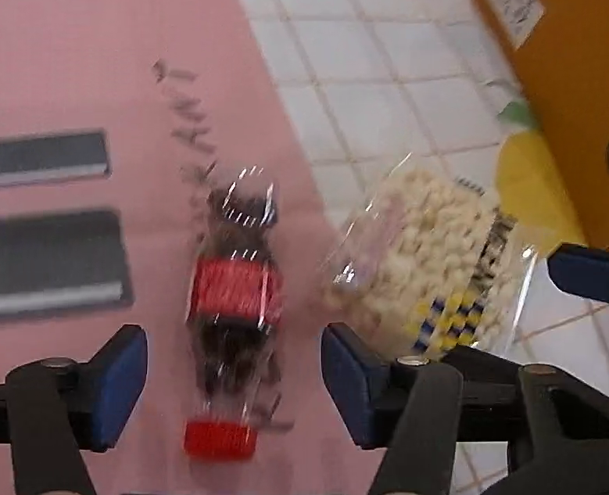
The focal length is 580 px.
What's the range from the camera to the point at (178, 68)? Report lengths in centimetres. 25.9
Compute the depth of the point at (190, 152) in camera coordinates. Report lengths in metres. 0.238
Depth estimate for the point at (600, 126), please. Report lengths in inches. 10.8
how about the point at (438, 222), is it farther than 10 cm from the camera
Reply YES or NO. YES.
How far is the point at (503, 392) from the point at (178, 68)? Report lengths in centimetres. 21.6
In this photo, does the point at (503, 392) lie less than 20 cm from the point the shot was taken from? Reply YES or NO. YES.
